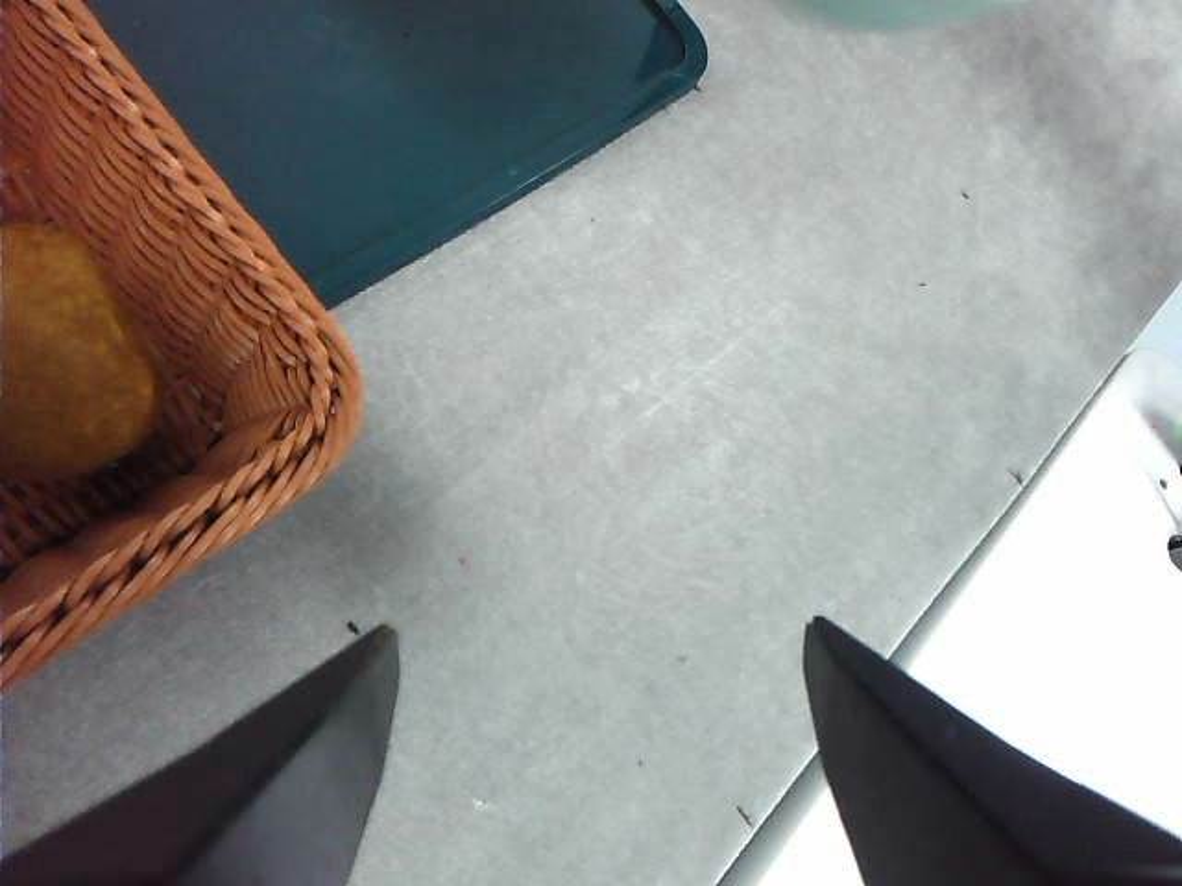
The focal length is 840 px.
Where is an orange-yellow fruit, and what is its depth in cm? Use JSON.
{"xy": [56, 370], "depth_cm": 22.0}
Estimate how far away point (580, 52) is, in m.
0.386
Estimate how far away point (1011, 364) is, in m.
0.436
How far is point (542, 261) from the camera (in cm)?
35.1
